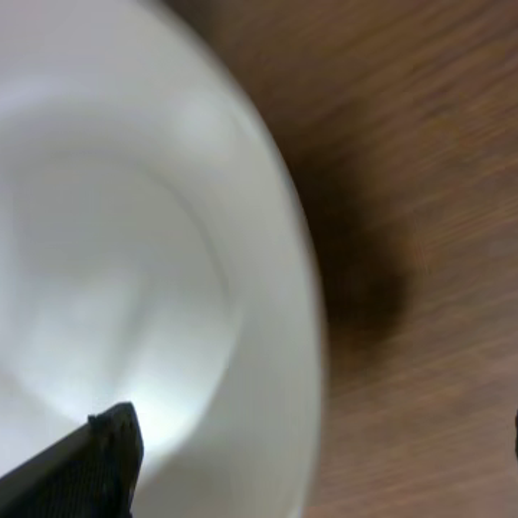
How far ahead of the fingertips is the white bowl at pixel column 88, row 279, measured along the gripper's pointing direction? Round it.
=> 0.08m
Which direction, left or right, aligns the end effector with the white bowl?
=> left
